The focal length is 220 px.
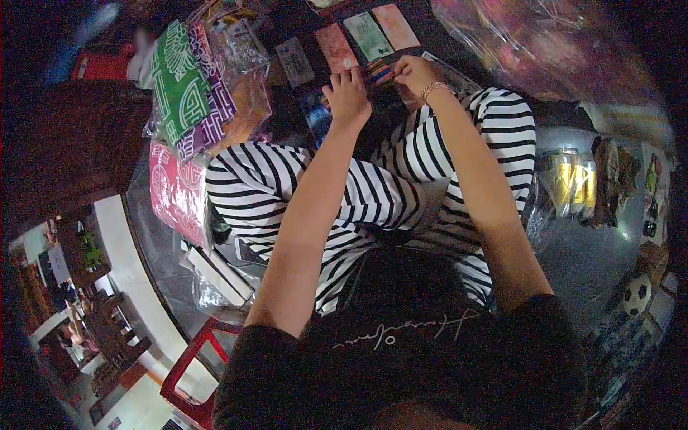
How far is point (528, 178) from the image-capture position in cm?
27.9

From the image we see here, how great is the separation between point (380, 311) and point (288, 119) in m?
0.435

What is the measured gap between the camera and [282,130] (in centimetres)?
45.3

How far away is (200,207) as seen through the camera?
1.655 feet

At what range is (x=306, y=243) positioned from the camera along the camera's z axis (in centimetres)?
29.5

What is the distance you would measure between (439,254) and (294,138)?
1.267 feet

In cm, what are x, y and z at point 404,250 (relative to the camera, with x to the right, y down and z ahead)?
(10.1, 4.9, 37.1)

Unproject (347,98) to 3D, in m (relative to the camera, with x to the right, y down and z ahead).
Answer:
(0.001, -0.219, 0.351)

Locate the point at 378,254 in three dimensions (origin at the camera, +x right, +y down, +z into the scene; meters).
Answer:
(0.056, 0.057, 0.378)

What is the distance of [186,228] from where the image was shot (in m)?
0.561

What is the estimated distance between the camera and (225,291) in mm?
716

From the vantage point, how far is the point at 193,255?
0.674 meters

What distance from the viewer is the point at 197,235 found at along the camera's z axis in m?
0.563

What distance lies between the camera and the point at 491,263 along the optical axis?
0.240 meters
